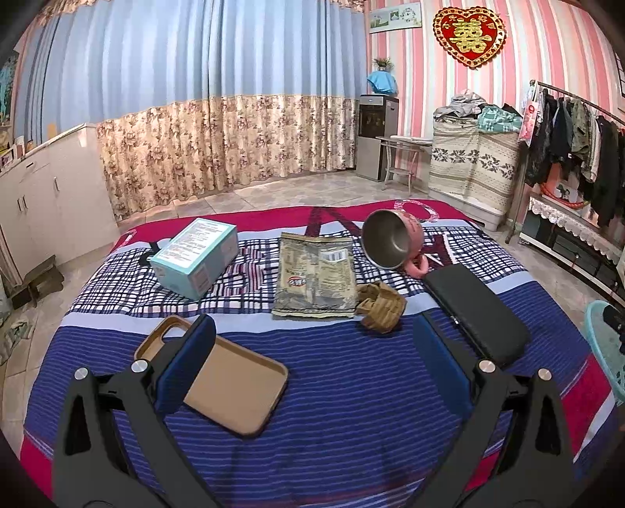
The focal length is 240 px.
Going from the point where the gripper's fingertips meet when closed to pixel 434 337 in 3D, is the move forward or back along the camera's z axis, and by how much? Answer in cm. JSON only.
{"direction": "back", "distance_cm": 4.6}

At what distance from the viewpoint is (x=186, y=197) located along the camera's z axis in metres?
2.036

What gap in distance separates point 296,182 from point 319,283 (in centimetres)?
238.3

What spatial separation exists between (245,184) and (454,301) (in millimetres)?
2413

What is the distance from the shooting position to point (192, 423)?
0.138 m

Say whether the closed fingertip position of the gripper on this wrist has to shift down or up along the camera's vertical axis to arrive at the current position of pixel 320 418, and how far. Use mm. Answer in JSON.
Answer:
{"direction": "down", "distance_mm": 96}

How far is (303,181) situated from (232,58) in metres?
1.532

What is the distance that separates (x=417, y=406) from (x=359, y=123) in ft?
9.787

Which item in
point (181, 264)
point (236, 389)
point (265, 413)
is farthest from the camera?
point (181, 264)

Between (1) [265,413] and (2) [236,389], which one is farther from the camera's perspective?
(2) [236,389]

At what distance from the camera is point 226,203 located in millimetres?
2006

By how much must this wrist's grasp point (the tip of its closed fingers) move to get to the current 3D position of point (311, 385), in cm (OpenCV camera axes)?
(0.0, 8.0, 4.9)

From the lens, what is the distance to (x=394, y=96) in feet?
7.542

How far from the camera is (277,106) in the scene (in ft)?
7.053

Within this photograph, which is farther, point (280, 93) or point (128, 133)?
point (280, 93)

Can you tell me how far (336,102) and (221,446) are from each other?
296.6cm

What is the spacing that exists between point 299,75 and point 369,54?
1.122m

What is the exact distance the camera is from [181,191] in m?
1.977

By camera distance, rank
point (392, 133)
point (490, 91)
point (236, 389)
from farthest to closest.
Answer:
1. point (392, 133)
2. point (490, 91)
3. point (236, 389)

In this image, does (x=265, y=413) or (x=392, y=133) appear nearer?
(x=265, y=413)

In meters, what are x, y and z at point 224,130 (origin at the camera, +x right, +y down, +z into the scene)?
(-0.825, -1.109, 1.963)

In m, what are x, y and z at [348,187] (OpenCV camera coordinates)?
(0.369, -0.628, 2.400)

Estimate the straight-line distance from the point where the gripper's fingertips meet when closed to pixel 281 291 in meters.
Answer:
0.142

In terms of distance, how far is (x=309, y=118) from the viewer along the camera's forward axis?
94.59 inches

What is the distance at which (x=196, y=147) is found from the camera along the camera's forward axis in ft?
6.183

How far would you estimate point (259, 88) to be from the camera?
1.945 m

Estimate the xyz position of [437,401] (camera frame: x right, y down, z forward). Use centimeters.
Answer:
(10.6, 13.0, 15.4)
